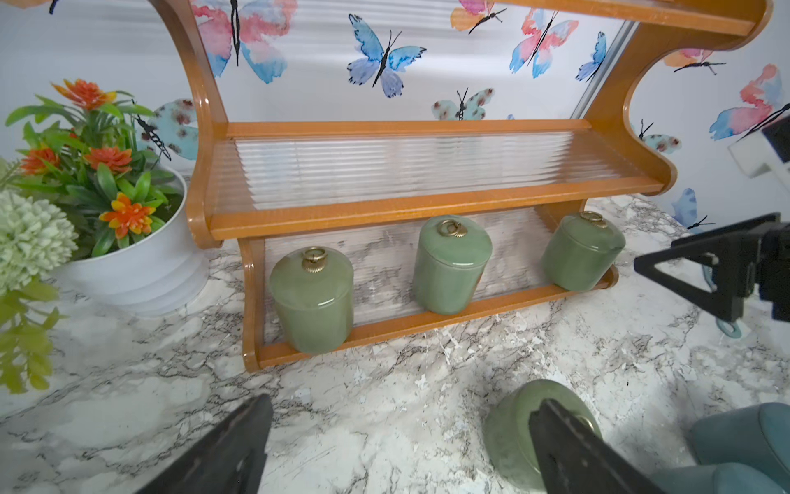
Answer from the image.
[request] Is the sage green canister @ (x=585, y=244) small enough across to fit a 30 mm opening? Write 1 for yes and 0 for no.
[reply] 0
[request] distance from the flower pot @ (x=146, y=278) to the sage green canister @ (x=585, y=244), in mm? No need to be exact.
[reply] 463
